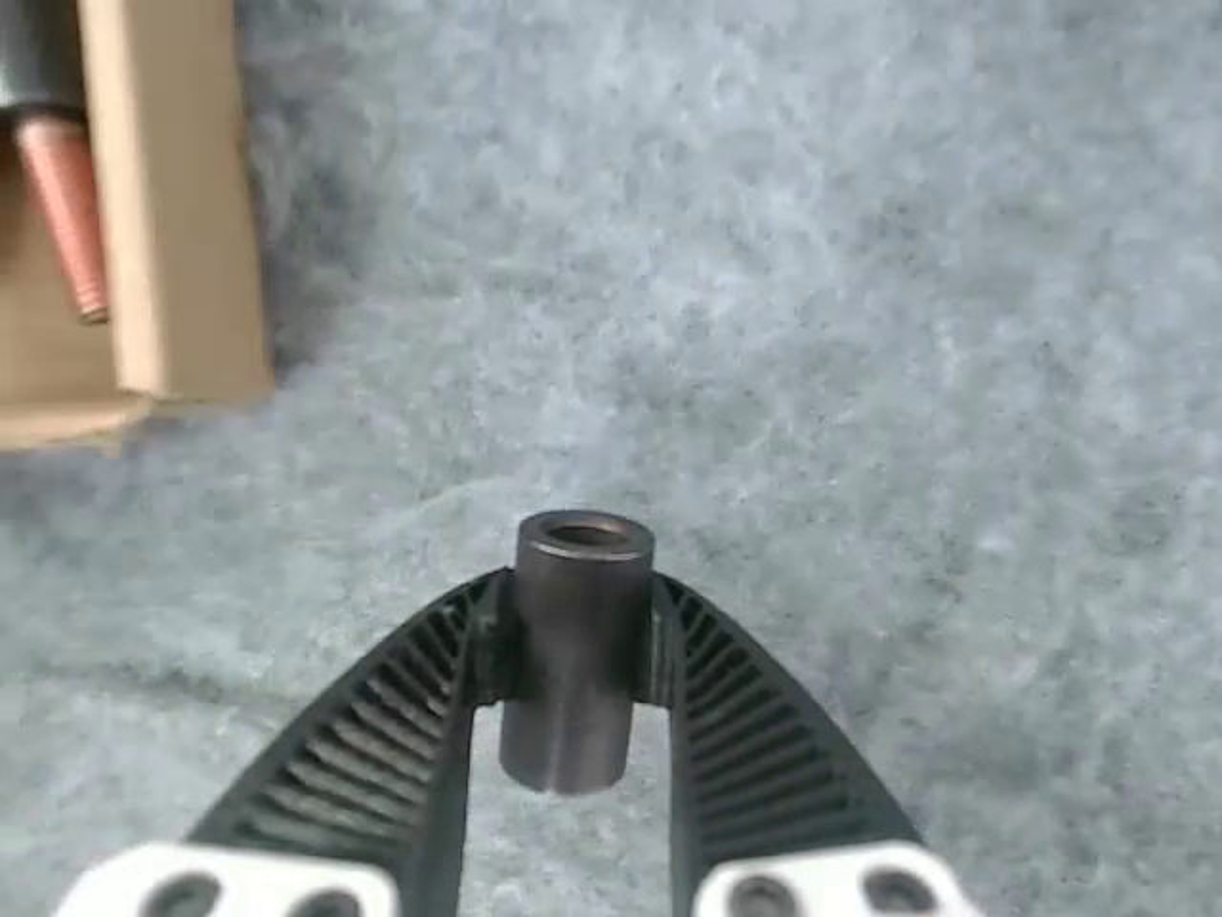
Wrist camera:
Determine the physical width of the upright black sleeve located at (575, 650). In metres, please.
0.017 meters

Tell me the distance from the viewpoint to the upright black sleeve located at (575, 650). In metres, please.
0.116 meters

The upright black sleeve located at (575, 650) length? In metres, please.
0.040 meters

